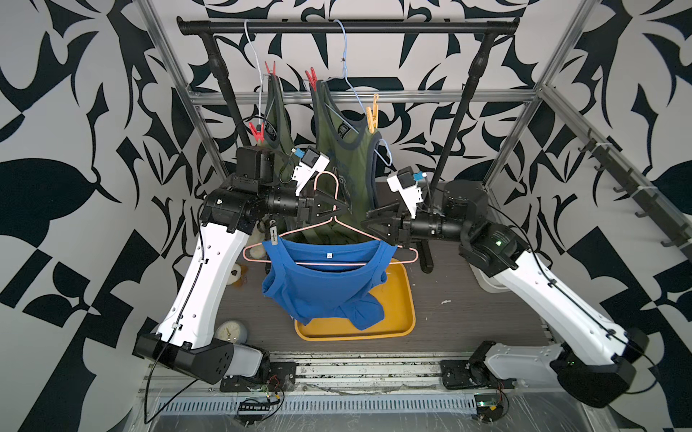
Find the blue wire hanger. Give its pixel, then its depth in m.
(383, 149), 1.158 m
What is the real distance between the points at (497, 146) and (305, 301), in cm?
98.1
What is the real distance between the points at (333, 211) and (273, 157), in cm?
15.8
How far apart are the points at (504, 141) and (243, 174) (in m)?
1.06
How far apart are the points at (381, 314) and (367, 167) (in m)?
0.47
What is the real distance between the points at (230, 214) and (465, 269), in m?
0.83
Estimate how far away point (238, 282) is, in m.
0.93
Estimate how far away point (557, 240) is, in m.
0.88
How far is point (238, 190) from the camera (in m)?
0.49
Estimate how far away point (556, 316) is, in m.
0.42
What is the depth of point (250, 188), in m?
0.48
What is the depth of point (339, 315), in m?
0.85
